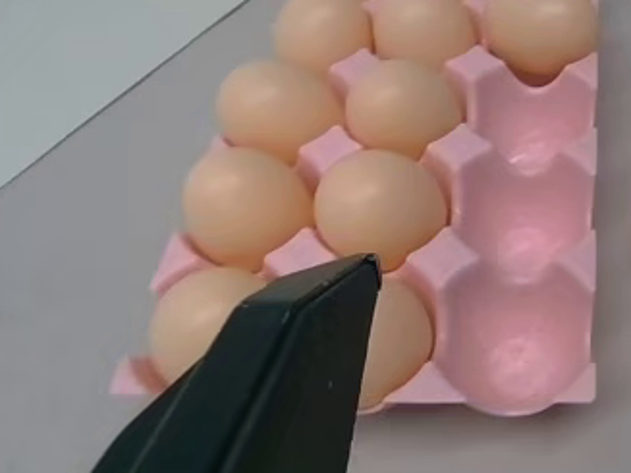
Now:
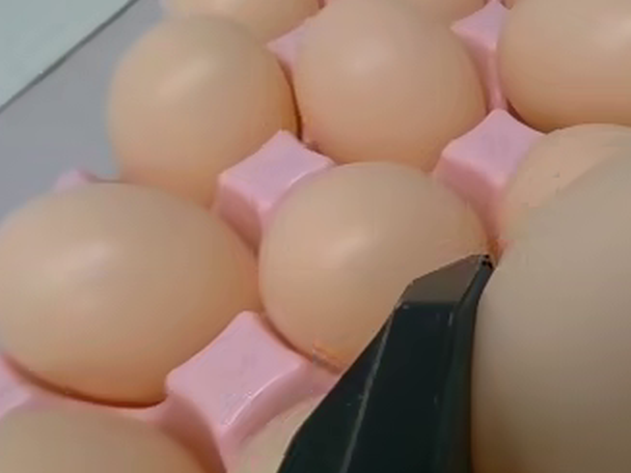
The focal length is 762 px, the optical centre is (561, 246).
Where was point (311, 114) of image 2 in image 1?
[379, 40]
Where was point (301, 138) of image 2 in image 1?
[374, 50]
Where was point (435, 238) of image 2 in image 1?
[430, 98]
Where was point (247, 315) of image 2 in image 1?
[338, 126]
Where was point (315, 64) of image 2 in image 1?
[384, 14]
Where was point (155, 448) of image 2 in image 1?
[293, 173]
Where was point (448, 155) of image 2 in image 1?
[448, 65]
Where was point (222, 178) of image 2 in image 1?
[331, 68]
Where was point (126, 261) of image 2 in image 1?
[284, 96]
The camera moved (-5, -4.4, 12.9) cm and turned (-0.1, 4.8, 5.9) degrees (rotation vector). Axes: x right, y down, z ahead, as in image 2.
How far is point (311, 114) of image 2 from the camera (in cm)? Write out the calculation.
Match in image 1: (379, 40)
Lens distortion: small
With the camera's turn undone = (379, 40) rotated by (0.1, -4.8, -5.9) degrees = (289, 57)
Parallax in y = 57 - 114 = -57 px
Pixels from centre = 57 - 246 = -189 px
Depth = (focal length · move down - pixels from centre · move ahead) / parallax = (762 · (-4.4) - (-189) · 12.9) / (-57) = (-3352.8 - (-2438.1)) / (-57) = -914.7 / (-57) = 16.0 cm
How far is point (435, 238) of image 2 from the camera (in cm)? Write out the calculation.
Match in image 1: (430, 98)
Lens distortion: small
With the camera's turn undone = (430, 98) rotated by (0.1, -4.8, -5.9) degrees = (348, 112)
Parallax in y = 112 - 238 = -126 px
Pixels from centre = 112 - 246 = -134 px
Depth = (focal length · move down - pixels from centre · move ahead) / parallax = (762 · (-4.4) - (-134) · 12.9) / (-126) = (-3352.8 - (-1728.6)) / (-126) = -1624.2 / (-126) = 12.9 cm
